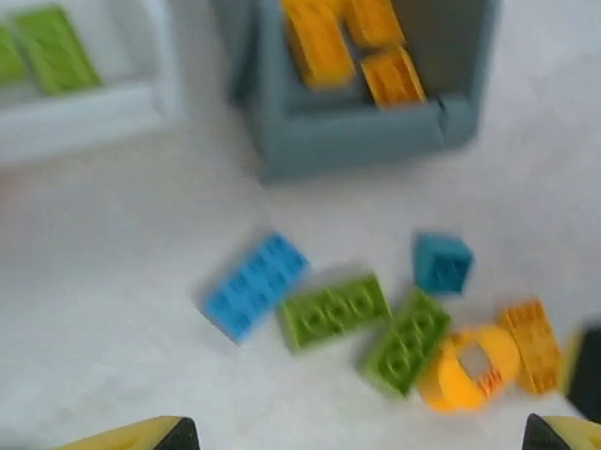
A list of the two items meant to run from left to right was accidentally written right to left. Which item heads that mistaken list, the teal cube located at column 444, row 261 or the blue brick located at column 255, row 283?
the teal cube
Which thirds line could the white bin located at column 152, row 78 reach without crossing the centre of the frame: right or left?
left
